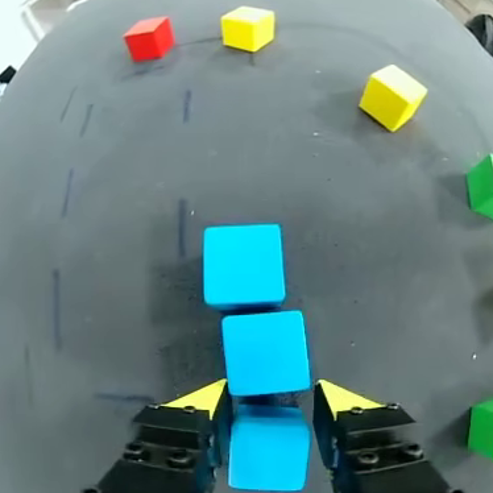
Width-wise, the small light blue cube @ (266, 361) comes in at 29 millimeters.
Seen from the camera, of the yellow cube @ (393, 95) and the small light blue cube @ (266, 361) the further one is the yellow cube.
